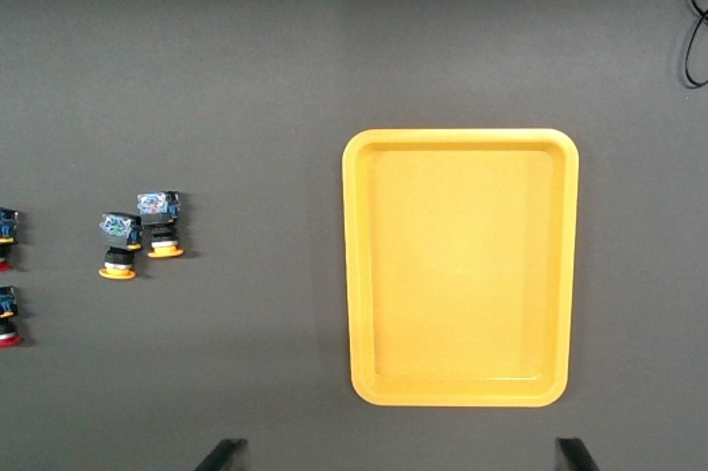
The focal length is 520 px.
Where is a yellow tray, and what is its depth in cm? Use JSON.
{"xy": [461, 265], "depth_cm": 63.6}
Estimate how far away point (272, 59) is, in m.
0.597
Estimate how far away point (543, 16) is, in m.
0.573
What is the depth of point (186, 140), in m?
0.623
